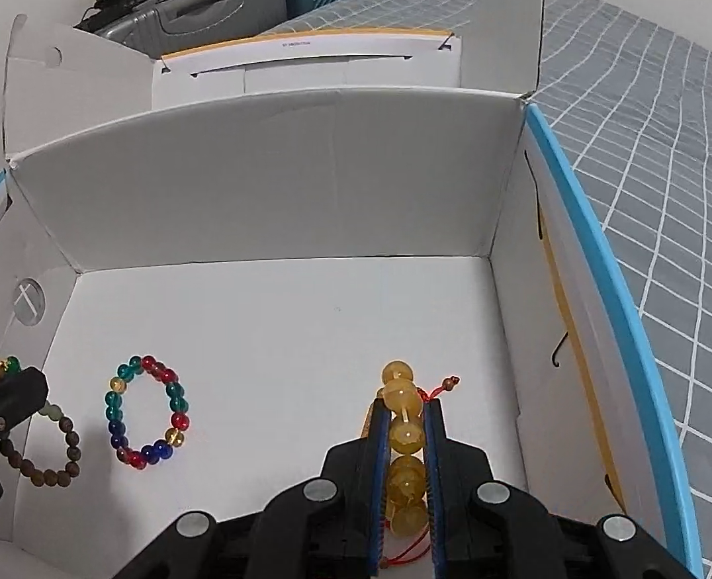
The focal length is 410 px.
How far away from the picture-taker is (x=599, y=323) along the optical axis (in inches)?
4.34

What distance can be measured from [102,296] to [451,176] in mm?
260

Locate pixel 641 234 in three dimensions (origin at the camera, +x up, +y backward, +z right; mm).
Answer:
(50, -280, 237)

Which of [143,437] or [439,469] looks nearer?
[439,469]

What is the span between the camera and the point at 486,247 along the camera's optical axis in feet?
0.838

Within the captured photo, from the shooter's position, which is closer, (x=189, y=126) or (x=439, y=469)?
(x=439, y=469)

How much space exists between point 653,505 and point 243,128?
0.753 ft

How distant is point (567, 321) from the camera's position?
0.446ft

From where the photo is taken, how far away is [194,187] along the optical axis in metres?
0.226

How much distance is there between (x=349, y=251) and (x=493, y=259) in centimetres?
9.4

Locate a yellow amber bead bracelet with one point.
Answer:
(405,445)

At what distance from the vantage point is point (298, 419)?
206mm

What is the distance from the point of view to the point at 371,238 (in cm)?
25.6

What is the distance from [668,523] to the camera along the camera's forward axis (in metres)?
0.066

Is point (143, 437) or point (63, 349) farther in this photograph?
point (63, 349)

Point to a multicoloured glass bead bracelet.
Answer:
[147, 413]

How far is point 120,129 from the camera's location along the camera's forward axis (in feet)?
0.624

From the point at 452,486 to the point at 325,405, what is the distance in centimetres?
14.2

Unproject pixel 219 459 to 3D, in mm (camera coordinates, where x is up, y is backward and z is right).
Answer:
(-88, -195, -75)
